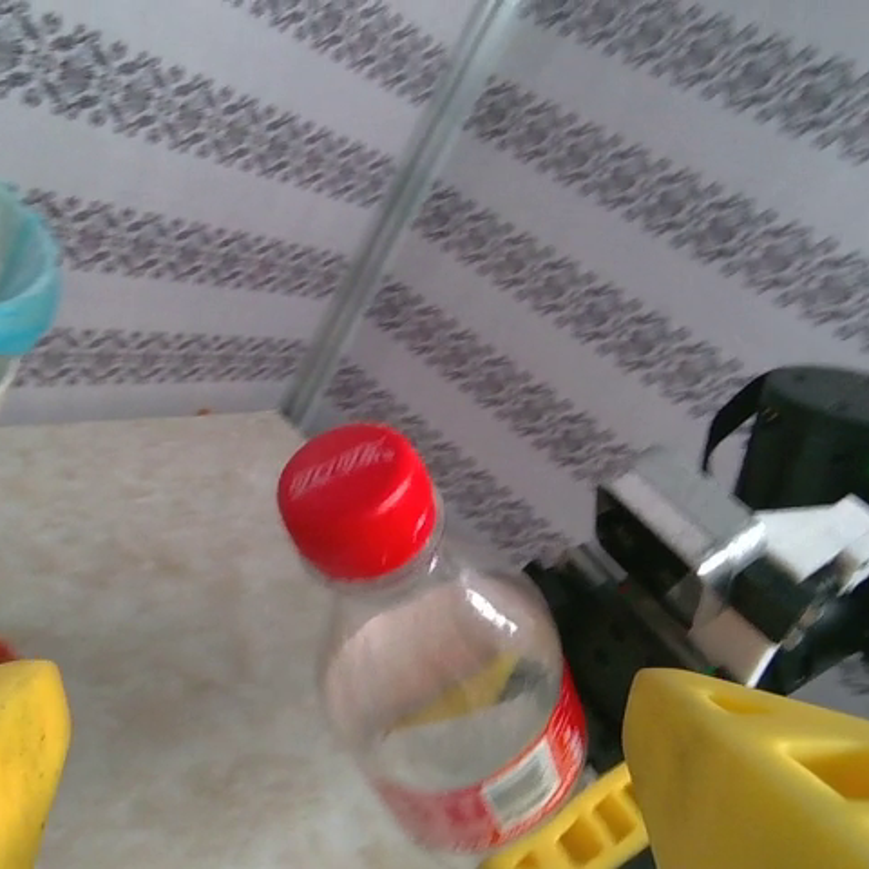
remaining TCP advance to the red cap near (355, 493) = 5 centimeters
